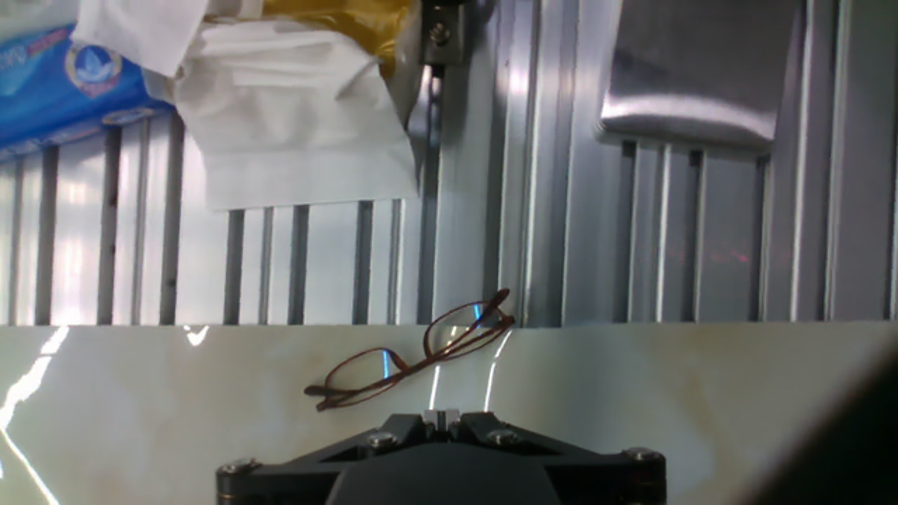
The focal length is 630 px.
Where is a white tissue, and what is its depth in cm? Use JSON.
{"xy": [285, 104], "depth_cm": 35.4}
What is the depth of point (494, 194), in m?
0.388
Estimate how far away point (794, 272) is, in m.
0.381
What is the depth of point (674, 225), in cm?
38.4
